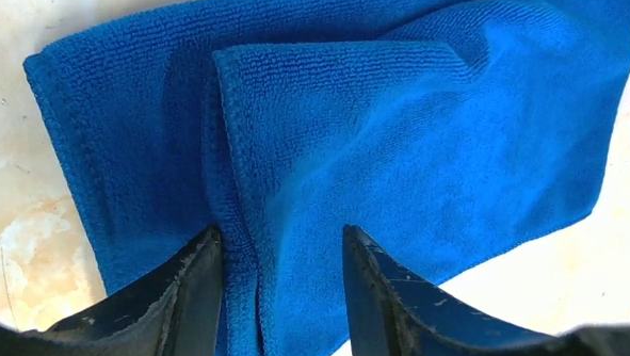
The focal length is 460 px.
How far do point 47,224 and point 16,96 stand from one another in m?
0.039

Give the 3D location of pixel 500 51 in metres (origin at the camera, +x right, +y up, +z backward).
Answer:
(0.079, 0.054, -0.201)

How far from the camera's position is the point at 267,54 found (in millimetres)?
130

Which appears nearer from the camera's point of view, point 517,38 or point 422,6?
point 422,6

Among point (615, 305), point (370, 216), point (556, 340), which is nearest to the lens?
point (556, 340)

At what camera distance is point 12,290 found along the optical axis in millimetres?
133

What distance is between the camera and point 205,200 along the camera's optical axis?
0.147 m

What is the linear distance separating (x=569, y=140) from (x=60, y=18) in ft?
0.877

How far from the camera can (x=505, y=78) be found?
22.0cm

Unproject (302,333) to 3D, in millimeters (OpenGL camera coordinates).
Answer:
(-6, -64, -190)

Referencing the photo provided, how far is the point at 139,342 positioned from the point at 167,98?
86 mm

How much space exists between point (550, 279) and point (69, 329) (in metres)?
0.376

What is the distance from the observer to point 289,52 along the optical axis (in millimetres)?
134

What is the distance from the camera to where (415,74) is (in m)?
0.165

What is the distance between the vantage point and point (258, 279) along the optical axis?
0.511 ft

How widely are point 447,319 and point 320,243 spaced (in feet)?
0.347

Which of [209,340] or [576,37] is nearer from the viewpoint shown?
[209,340]

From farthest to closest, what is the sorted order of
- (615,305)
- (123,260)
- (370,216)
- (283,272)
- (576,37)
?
(615,305) > (576,37) > (370,216) > (283,272) > (123,260)

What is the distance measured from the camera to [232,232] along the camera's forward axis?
14.4 centimetres

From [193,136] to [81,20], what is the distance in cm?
4.5

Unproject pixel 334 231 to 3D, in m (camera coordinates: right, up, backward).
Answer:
(0.007, -0.022, -0.186)

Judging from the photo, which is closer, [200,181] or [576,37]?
[200,181]

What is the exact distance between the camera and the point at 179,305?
8.4cm
